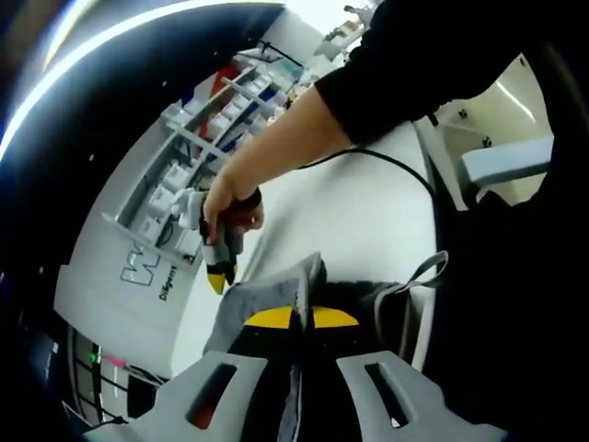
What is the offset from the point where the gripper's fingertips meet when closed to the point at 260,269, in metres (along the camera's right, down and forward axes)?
(-0.059, 0.031, 0.191)

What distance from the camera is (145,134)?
2324 millimetres

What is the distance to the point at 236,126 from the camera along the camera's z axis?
11.594 feet

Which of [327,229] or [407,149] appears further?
[327,229]

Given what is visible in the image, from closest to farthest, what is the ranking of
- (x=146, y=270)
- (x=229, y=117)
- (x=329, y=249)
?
(x=329, y=249) < (x=146, y=270) < (x=229, y=117)

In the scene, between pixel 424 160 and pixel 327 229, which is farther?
pixel 327 229

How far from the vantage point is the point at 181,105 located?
2.823 m

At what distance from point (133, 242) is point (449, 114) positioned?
11.711 ft

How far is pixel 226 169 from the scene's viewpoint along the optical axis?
288 mm

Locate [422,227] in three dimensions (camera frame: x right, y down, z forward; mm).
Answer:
(91, 5, 122)

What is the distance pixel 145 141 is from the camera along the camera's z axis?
7.600 ft

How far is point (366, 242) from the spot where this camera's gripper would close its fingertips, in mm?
80

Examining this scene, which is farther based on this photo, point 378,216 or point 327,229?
point 327,229

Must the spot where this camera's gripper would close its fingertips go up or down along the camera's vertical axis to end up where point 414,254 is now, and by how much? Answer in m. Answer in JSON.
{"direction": "up", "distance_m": 0.027}

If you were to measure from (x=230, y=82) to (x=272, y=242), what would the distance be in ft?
12.322

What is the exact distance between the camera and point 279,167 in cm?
27.4

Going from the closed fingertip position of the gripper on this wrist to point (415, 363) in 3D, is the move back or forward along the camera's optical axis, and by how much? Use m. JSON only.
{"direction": "back", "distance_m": 0.046}

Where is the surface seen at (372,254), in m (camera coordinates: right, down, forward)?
(0.061, 0.028, 0.151)

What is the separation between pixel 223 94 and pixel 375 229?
12.447 ft

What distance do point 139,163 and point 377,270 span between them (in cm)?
340.3

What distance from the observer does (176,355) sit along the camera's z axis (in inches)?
26.01

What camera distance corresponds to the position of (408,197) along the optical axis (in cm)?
14.5

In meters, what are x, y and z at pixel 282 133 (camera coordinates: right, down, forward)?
(-0.021, -0.117, 0.243)

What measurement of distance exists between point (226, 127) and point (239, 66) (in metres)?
2.577

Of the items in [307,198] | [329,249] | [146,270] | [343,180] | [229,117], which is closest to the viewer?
[329,249]

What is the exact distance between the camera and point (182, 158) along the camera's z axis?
8.754ft

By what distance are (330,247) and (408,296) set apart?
0.341ft
